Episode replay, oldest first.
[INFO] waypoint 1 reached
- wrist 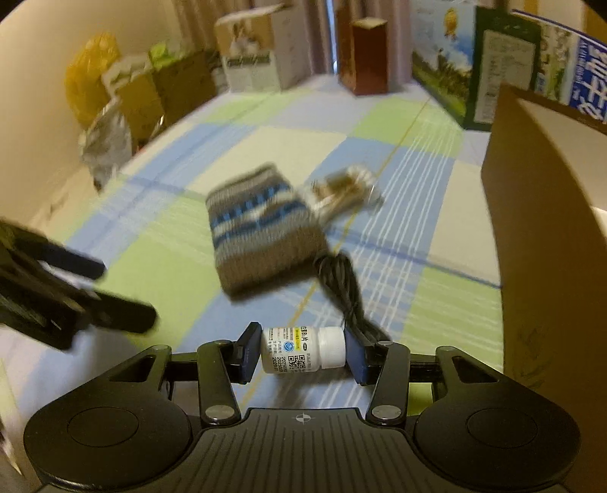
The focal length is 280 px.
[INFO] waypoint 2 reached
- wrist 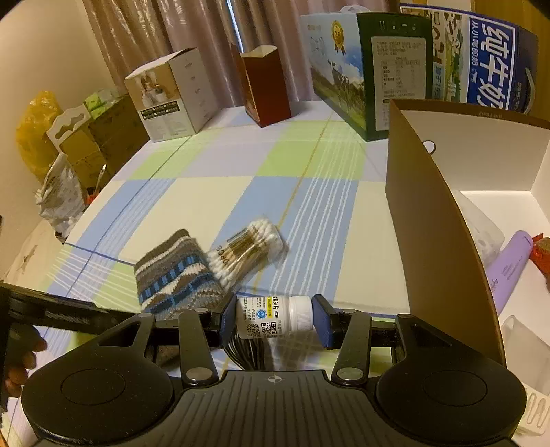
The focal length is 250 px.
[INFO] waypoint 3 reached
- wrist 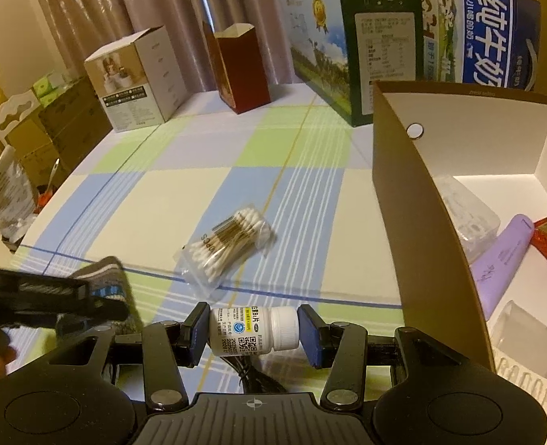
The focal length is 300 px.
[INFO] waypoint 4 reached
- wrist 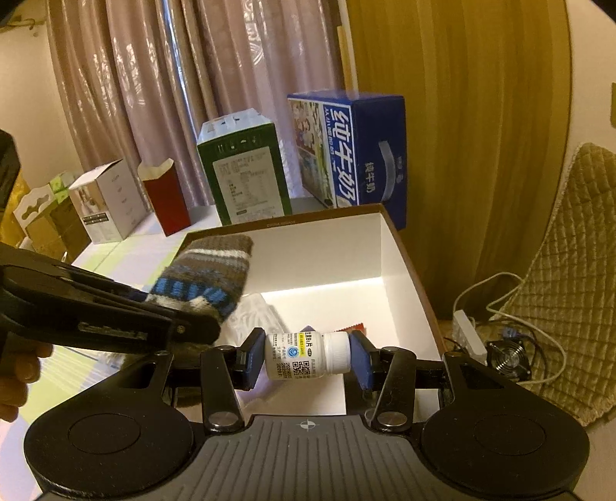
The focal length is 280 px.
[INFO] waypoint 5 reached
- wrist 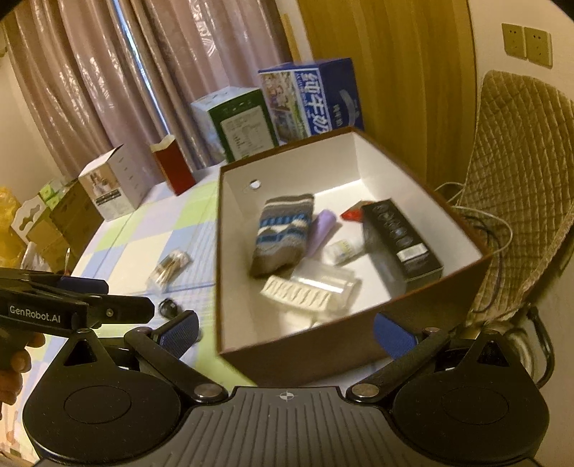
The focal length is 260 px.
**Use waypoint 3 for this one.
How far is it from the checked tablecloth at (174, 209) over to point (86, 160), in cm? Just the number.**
32.5

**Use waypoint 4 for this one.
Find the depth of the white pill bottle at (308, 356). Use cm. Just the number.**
13.4

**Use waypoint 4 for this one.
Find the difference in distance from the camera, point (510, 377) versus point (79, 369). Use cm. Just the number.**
16.5

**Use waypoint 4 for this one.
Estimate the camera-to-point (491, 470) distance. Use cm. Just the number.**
3.6

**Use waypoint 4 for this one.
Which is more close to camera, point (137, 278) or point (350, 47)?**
point (350, 47)

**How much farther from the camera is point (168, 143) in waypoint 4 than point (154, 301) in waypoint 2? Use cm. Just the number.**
113.7

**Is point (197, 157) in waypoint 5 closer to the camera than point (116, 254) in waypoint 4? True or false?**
false

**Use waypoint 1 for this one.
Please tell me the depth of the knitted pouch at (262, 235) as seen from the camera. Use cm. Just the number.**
22.4

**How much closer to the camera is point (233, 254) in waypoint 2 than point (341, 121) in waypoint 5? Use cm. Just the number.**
26.2

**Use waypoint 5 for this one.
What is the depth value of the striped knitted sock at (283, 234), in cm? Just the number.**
38.2

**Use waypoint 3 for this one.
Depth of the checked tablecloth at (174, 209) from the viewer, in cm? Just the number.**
35.6

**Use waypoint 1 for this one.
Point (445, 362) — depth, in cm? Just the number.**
7.7

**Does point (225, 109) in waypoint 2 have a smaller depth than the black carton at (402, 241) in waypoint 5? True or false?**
false

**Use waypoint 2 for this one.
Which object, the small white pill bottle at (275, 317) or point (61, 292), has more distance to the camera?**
point (61, 292)

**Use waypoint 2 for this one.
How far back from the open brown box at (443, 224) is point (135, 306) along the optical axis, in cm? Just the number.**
13.9

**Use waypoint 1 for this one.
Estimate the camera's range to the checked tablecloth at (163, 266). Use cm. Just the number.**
25.3

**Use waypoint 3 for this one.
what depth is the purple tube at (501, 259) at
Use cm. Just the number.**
20.3

